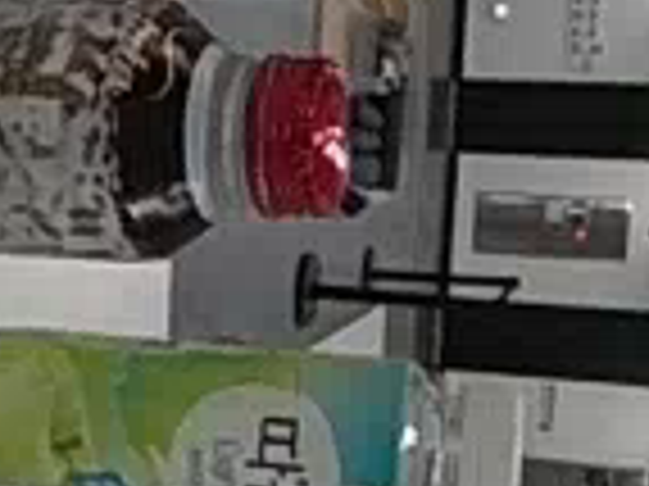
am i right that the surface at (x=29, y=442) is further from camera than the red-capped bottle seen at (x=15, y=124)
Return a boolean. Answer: true
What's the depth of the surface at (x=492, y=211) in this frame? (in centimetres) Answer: about 1045.3 centimetres
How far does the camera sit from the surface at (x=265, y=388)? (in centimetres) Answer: about 30.1 centimetres
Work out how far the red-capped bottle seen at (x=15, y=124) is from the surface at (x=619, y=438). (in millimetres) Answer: about 10768 millimetres
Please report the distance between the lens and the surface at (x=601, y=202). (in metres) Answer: about 10.173 metres
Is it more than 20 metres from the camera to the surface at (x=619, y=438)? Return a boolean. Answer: false
